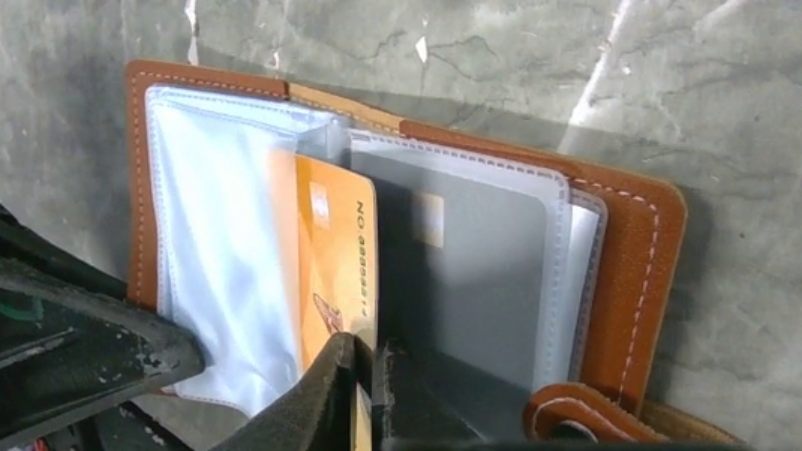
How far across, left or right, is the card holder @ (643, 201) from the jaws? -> 46 mm to the right.
